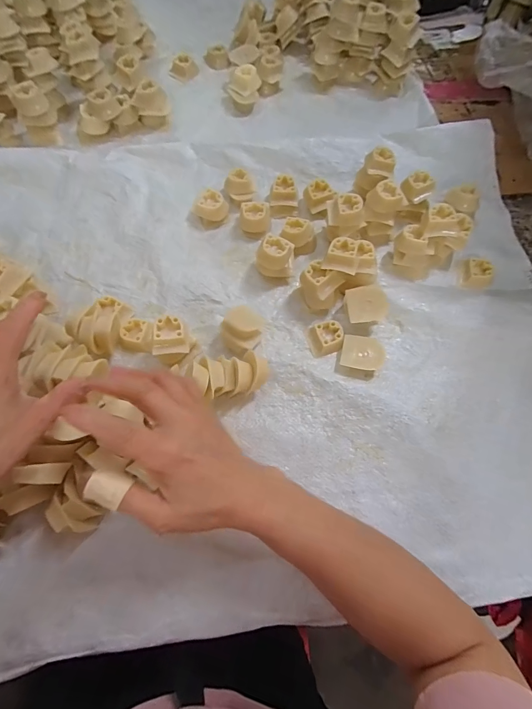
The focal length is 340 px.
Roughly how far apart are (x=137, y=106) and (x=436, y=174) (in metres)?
0.47

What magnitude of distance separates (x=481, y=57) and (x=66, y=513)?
0.74 metres

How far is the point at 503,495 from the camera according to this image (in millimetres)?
340

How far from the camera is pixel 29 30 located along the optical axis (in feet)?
1.83

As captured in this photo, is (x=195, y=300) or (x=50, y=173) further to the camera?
(x=50, y=173)

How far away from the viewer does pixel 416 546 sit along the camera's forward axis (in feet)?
1.05

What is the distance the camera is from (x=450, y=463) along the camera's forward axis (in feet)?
1.15

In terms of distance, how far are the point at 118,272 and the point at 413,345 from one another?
38.0 centimetres

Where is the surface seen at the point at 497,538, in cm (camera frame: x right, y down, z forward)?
(22.1, 17.6, 32.5)

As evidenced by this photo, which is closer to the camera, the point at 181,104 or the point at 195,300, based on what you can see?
the point at 195,300

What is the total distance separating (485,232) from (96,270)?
21.11 inches

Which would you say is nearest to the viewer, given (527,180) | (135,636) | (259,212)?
(135,636)

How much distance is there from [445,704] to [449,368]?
289mm

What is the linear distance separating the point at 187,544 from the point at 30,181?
1.738 feet

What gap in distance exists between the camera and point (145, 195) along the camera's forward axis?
1.586 ft

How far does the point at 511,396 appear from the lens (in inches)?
14.73

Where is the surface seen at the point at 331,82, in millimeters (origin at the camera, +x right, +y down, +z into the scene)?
(112, -467, 587)

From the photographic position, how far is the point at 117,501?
21.2cm

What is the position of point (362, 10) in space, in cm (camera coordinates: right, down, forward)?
(15.1, -53.7, 53.3)

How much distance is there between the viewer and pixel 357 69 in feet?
1.95

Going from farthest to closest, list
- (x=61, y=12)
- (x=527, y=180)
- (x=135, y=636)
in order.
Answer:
1. (x=61, y=12)
2. (x=527, y=180)
3. (x=135, y=636)

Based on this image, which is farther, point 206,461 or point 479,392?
point 479,392

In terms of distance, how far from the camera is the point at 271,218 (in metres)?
0.48
